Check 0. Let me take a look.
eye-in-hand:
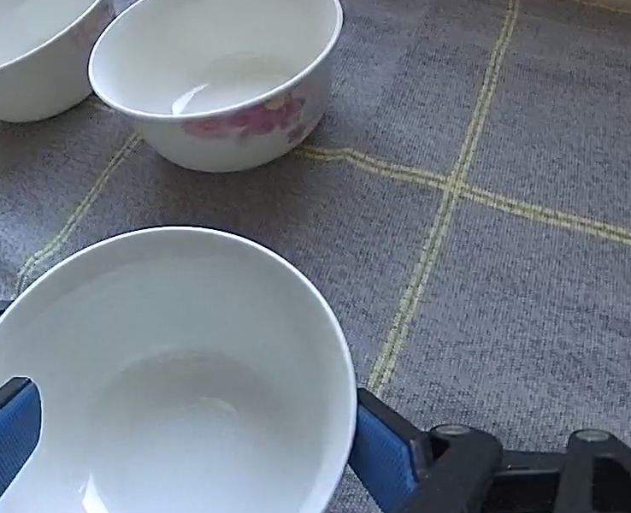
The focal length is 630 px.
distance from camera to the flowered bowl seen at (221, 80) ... 0.30 meters
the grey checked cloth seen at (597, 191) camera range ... 0.24 meters
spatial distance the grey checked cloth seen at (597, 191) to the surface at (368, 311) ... 0.11 meters
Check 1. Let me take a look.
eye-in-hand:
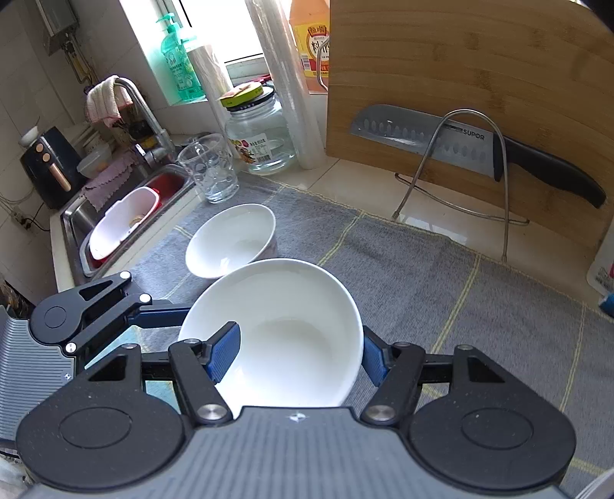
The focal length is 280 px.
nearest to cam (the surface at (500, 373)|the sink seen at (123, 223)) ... the surface at (500, 373)
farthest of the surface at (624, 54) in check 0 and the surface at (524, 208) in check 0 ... the surface at (624, 54) in check 0
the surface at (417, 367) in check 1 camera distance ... 0.07 meters
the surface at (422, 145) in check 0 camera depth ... 0.27 meters
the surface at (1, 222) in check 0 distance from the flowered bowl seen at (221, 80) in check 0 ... 0.13 meters
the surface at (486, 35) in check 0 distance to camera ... 0.31 meters
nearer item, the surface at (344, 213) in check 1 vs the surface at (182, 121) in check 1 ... the surface at (344, 213) in check 1
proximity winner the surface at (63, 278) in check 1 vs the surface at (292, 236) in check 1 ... the surface at (292, 236) in check 1
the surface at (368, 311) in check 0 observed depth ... 0.22 meters
